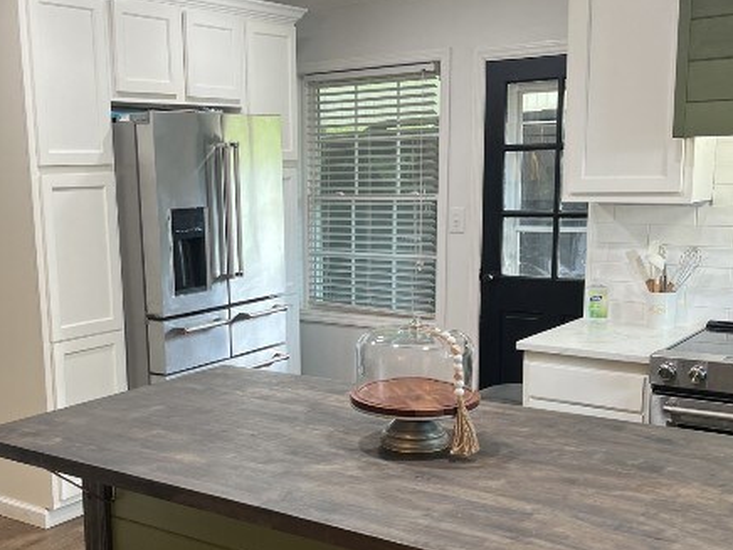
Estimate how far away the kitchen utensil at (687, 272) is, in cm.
379.7
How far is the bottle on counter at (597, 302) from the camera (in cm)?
392.4
